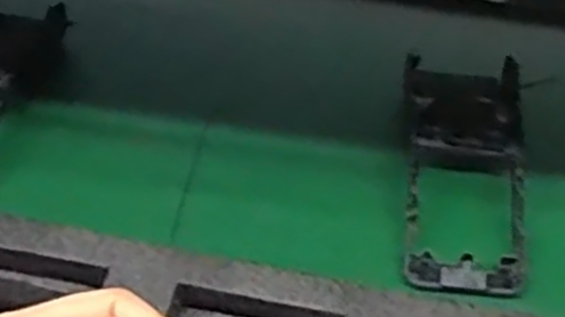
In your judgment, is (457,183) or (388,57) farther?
(388,57)

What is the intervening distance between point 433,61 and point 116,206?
0.29 m

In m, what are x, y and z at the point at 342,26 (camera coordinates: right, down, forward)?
(0.051, -0.111, 0.732)

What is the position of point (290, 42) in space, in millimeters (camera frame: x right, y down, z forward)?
(7, -97, 737)

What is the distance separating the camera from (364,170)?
598 mm

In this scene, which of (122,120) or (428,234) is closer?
(428,234)

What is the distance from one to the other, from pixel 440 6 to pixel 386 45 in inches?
2.19

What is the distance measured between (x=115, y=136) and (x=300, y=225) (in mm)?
143

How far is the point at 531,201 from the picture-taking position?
548 millimetres

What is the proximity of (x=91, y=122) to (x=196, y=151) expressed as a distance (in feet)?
0.25

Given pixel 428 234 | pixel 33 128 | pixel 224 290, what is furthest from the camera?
pixel 33 128

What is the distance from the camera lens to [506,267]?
52.2cm

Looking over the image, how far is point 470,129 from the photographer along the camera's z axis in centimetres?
57.4

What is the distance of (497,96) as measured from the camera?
598 mm

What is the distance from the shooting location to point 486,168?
0.57 metres

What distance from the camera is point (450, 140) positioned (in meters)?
0.56

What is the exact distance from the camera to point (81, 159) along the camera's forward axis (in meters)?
0.59

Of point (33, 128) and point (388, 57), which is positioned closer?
point (33, 128)

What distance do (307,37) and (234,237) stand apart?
241mm

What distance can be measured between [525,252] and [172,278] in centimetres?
22.4

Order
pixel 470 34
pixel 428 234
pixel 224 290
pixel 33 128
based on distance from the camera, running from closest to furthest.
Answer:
pixel 224 290
pixel 428 234
pixel 33 128
pixel 470 34

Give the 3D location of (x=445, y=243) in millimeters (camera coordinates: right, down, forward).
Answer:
(101, 52, 542)

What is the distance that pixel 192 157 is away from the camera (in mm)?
595
